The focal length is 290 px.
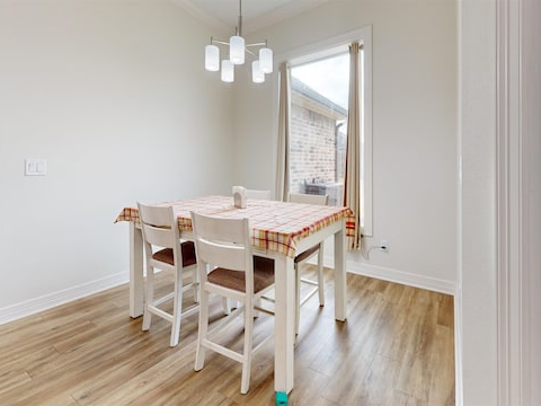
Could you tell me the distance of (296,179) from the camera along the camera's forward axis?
11.6 ft

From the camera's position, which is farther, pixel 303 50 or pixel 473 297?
pixel 303 50

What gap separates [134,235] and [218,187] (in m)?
1.72

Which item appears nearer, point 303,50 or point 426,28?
point 426,28

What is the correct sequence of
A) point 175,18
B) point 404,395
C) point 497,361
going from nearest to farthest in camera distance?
point 497,361 → point 404,395 → point 175,18

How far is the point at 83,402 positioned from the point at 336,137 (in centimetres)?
296

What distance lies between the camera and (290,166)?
3.48m

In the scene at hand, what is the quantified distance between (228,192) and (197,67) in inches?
61.2

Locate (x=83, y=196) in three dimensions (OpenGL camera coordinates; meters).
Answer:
(-1.59, 0.05, -2.62)

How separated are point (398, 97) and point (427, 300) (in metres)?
1.84

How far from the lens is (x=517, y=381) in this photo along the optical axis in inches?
22.6

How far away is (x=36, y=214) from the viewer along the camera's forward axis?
2353 mm

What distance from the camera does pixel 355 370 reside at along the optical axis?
5.06 feet

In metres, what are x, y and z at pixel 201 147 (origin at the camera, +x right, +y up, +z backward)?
(-0.82, 0.68, -3.58)

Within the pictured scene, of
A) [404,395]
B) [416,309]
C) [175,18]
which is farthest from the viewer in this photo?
[175,18]

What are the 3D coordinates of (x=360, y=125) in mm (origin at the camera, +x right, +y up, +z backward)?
(930, 794, -2900)

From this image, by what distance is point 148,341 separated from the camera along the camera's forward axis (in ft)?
6.26

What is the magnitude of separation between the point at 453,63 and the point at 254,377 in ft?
9.00

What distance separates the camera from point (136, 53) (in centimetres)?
291

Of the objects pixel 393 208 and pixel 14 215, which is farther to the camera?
pixel 393 208

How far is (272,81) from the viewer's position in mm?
3539

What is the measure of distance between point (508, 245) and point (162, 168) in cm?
313

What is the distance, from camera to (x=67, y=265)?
2.53m
